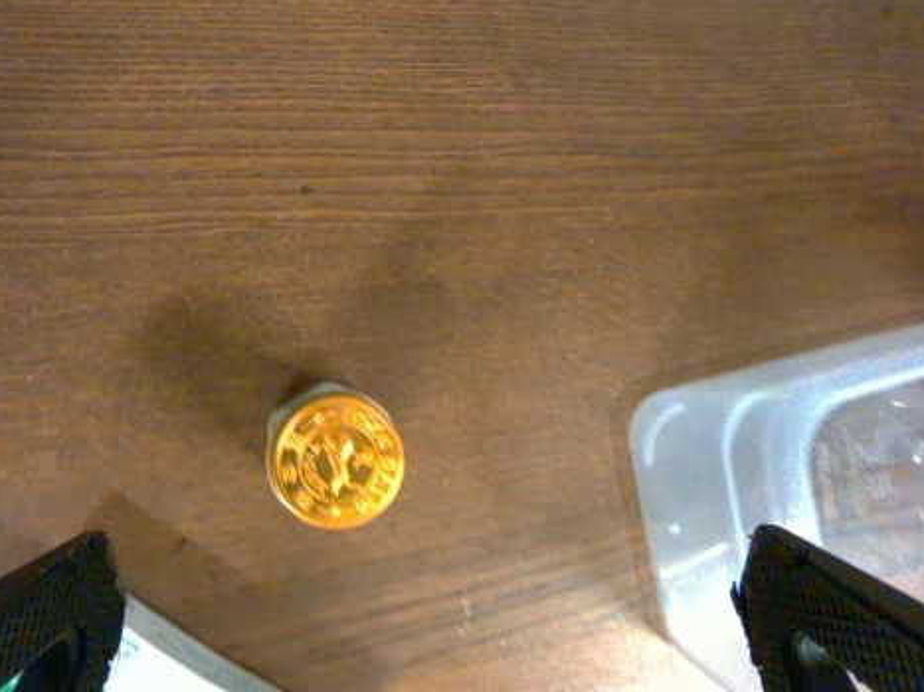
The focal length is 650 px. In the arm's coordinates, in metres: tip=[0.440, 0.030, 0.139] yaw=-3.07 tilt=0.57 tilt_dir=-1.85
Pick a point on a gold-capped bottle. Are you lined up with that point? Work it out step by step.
Gold-capped bottle: pixel (333, 461)
Where the gripper would land: (363, 474)
Offset right in the image ≈ -0.010 m
Offset up in the image ≈ 0.005 m
Image right, in the arm's axes = (cos(yaw), sin(yaw)) = (cos(-3.07), sin(-3.07)) = (-0.997, -0.072)
Image up, in the arm's axes = (-sin(yaw), cos(yaw)) = (0.072, -0.997)
Move = offset right · image right + offset up · image up = -0.010 · (-0.997, -0.072) + 0.005 · (0.072, -0.997) = (0.010, -0.004) m
Target = tip + move = (0.440, 0.030) + (0.010, -0.004) = (0.450, 0.026) m
Distance to move = √(0.010² + (-0.004)²) = 0.011 m
Lined up (within 0.02 m)? 0.011 < 0.02, so yes
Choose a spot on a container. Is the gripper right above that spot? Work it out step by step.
Container: pixel (733, 445)
Where the gripper would land: (363, 474)
Offset right in the image ≈ 0.167 m
Offset up in the image ≈ 0.002 m
Image right, in the arm's axes = (cos(yaw), sin(yaw)) = (cos(-3.07), sin(-3.07)) = (-0.997, -0.072)
Image up, in the arm's axes = (-sin(yaw), cos(yaw)) = (0.072, -0.997)
Move = offset right · image right + offset up · image up = 0.167 · (-0.997, -0.072) + 0.002 · (0.072, -0.997) = (-0.166, -0.014) m
Target = tip + move = (0.440, 0.030) + (-0.166, -0.014) = (0.274, 0.016) m
Distance to move = √((-0.166)² + (-0.014)²) = 0.167 m
Lined up (within 0.02 m)? 0.167 ≥ 0.02, so no
